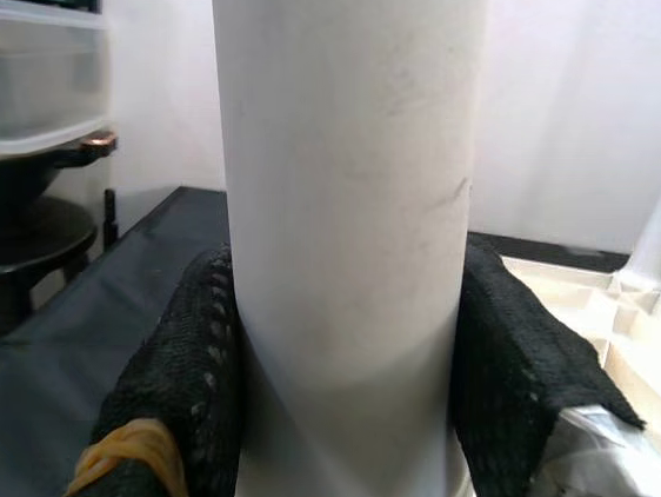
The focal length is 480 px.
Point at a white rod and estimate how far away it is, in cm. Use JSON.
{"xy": [348, 65], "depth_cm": 5.3}
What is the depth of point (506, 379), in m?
0.059
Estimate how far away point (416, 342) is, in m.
0.065
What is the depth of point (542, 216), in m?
0.792
